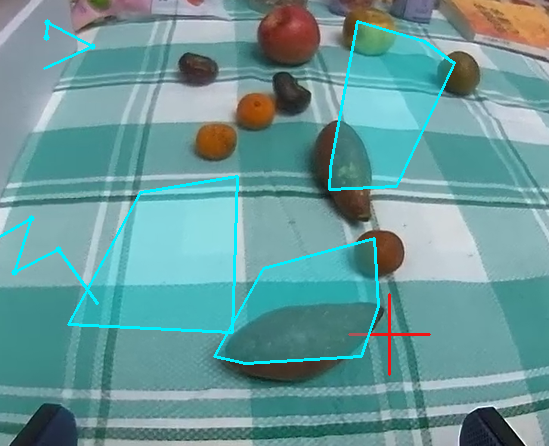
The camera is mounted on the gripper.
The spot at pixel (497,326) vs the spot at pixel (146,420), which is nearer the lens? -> The spot at pixel (146,420).
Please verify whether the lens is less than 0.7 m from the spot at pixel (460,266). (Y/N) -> Y.
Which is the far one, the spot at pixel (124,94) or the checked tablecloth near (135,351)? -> The spot at pixel (124,94).
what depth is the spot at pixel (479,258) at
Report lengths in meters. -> 0.314 m.
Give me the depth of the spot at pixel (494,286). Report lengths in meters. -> 0.298 m.
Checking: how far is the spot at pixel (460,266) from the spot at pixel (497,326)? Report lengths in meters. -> 0.052 m.
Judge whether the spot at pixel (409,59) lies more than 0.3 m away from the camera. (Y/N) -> Y.
